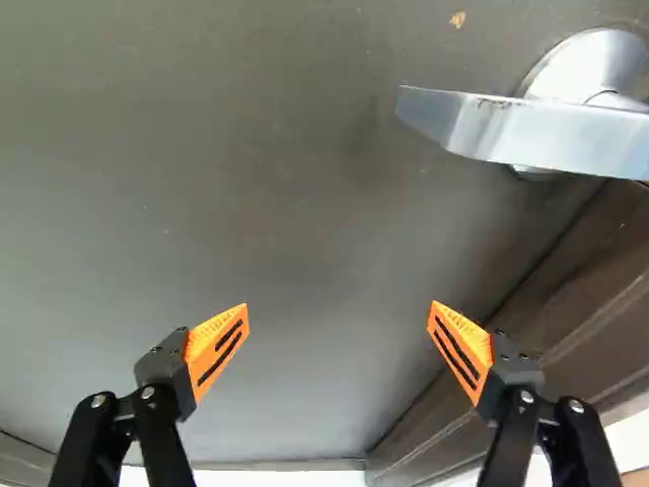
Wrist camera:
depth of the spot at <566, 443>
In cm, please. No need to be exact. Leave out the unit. 10
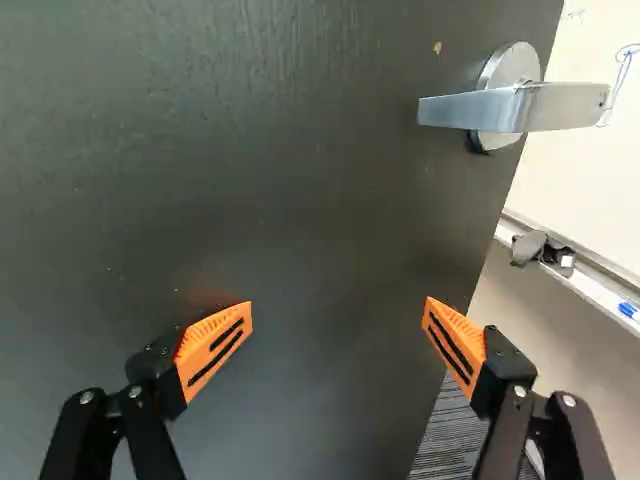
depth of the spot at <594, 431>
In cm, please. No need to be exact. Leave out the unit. 8
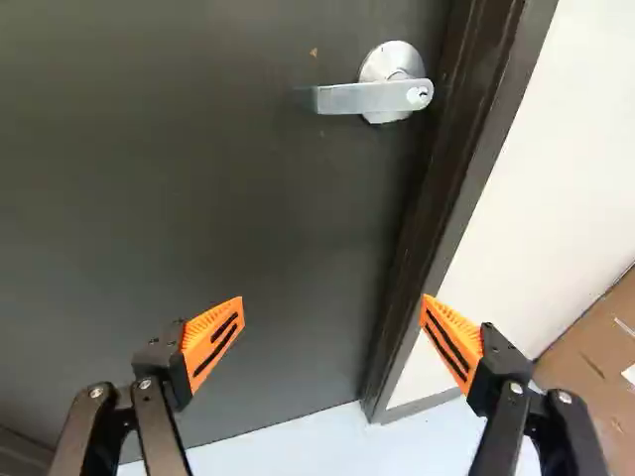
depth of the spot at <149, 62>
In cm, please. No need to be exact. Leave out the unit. 22
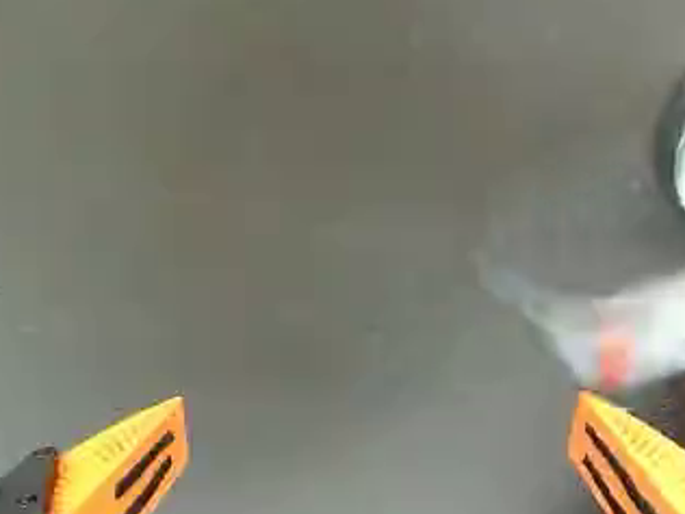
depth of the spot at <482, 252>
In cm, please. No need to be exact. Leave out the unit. 18
